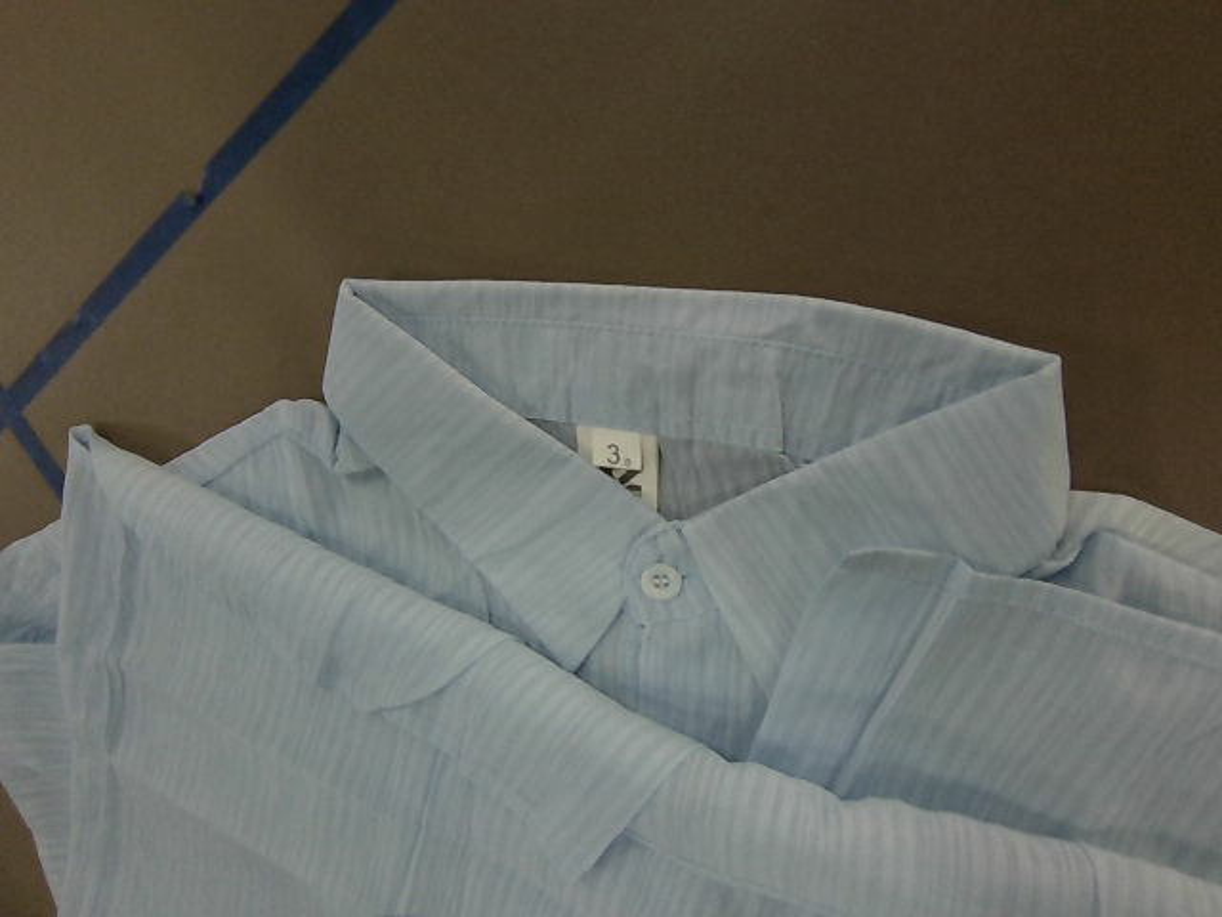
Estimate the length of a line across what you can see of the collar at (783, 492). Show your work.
True size ≈ 19.9 cm
Edge pixels: (375, 463), (1064, 512)
Size in the image = √((1064 - 375)² + (512 - 463)²) = 691 px
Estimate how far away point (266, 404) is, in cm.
29.5
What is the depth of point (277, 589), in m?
0.296
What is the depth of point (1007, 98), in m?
0.209
